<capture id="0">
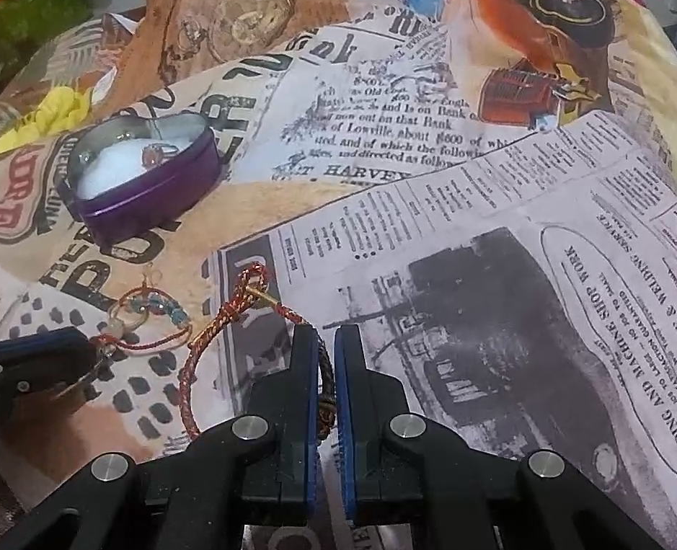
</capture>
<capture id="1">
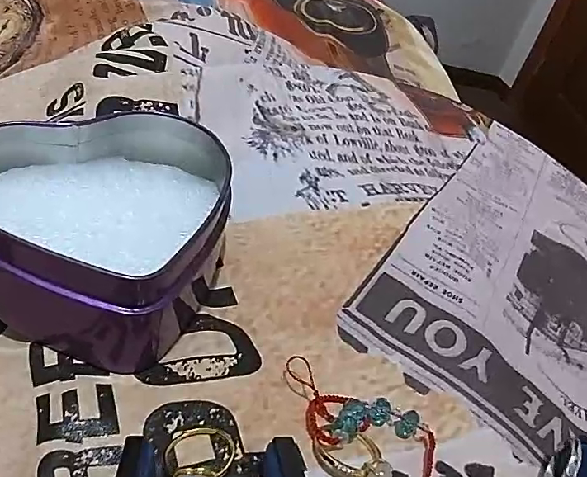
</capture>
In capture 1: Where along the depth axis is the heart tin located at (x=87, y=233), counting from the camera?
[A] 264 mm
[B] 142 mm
B

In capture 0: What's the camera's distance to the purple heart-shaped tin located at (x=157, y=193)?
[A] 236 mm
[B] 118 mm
A

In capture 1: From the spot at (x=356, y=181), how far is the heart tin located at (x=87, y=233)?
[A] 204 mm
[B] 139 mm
B

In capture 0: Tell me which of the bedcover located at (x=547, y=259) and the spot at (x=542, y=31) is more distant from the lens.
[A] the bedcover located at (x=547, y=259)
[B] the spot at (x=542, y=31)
B

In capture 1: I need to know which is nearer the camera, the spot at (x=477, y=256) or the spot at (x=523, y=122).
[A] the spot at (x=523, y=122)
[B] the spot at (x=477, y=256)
B

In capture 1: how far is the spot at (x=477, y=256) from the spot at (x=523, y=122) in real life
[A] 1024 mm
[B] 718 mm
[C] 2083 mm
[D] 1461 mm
C

